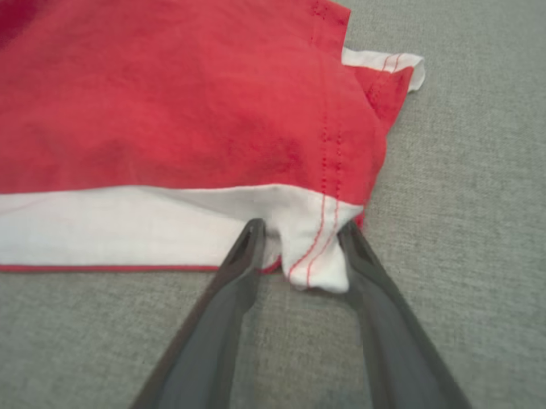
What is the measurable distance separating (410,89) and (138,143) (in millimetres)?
124

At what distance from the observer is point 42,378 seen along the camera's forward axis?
3.40 inches

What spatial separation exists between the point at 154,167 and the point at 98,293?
0.161 feet

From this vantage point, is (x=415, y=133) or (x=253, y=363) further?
(x=415, y=133)

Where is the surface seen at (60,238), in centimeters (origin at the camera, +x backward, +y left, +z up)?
(-10.8, 8.0, -1.3)

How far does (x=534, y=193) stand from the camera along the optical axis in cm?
9.8

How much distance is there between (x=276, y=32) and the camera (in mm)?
128

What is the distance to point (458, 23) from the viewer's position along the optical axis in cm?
16.4

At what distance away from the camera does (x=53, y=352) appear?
90 millimetres

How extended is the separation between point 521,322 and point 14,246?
0.178 m

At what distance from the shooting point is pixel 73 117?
124mm

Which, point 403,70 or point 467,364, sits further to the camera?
point 403,70

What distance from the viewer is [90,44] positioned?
134 mm

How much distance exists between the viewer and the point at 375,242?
0.095 metres

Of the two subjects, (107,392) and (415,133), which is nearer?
(107,392)

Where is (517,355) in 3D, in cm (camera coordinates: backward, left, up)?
(-7.4, -7.1, -4.4)

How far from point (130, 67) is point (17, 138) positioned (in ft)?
0.189

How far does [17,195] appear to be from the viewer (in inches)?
4.65

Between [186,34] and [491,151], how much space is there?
0.141 m

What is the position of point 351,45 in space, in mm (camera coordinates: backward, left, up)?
(-154, -44, 91)

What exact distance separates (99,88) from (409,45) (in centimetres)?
16.2
